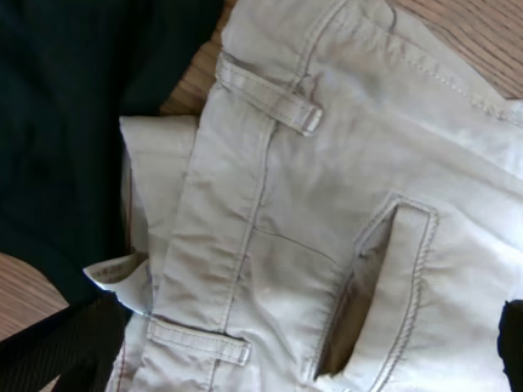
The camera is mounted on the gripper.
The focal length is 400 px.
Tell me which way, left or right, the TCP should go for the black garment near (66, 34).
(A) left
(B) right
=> A
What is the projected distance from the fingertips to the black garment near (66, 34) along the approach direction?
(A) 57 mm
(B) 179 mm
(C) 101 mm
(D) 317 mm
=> C
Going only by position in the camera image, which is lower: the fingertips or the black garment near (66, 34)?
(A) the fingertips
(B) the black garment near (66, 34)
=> A
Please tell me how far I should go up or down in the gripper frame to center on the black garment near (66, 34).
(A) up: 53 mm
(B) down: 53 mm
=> A
